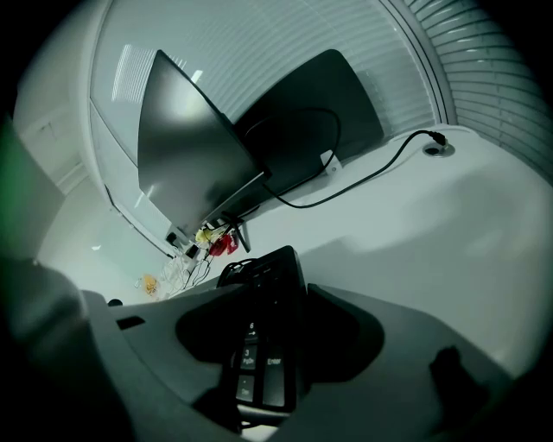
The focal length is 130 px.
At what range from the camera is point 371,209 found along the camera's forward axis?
0.543 feet

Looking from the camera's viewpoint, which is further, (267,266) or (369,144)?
(369,144)

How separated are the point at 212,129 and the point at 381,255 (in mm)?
297

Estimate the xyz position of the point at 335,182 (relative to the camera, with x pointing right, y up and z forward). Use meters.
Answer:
(0.128, 0.087, 0.277)

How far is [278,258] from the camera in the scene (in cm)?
12.0

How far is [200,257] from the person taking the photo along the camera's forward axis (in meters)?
0.512

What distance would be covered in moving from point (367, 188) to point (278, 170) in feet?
0.775

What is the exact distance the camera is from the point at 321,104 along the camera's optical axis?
0.214 metres

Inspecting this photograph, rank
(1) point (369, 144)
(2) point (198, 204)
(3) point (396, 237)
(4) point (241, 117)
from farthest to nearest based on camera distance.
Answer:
(2) point (198, 204), (4) point (241, 117), (1) point (369, 144), (3) point (396, 237)

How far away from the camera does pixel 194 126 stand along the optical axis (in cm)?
17.9

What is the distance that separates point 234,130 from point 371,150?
30.5cm

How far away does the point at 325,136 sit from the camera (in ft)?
0.858

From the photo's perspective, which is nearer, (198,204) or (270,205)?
(198,204)

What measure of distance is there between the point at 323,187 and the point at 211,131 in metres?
0.256

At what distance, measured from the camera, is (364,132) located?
229 millimetres

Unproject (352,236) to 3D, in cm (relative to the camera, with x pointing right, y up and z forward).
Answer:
(9.8, -2.0, 15.9)

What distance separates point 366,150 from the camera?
0.258 meters
